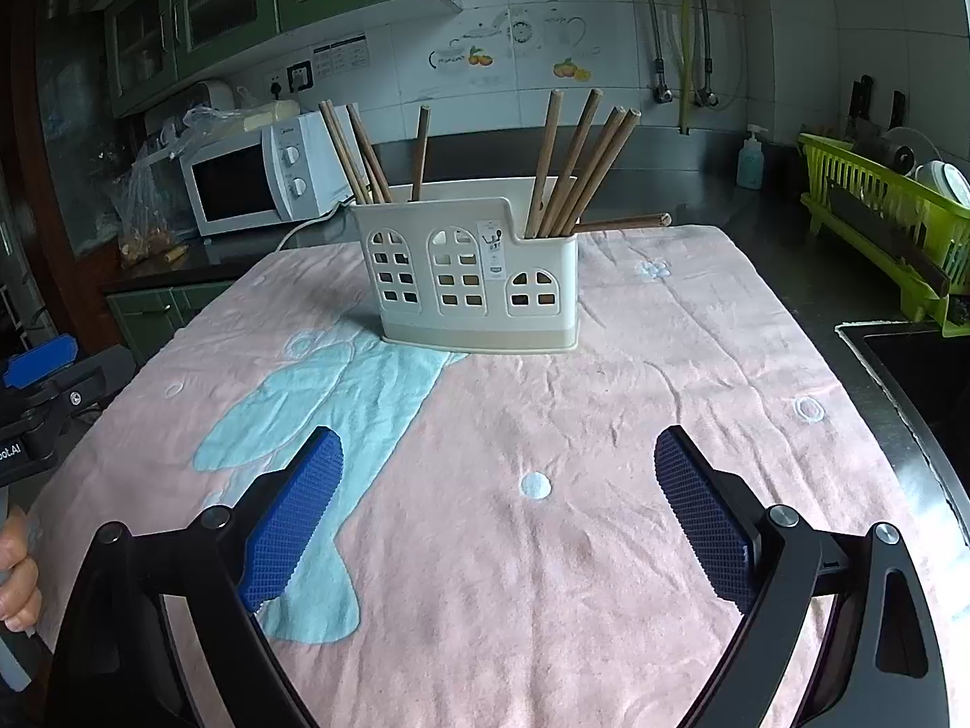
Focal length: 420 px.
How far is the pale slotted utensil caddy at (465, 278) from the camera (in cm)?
38.3
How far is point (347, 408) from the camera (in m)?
0.332
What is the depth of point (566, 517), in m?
0.231
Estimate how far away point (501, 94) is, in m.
1.020
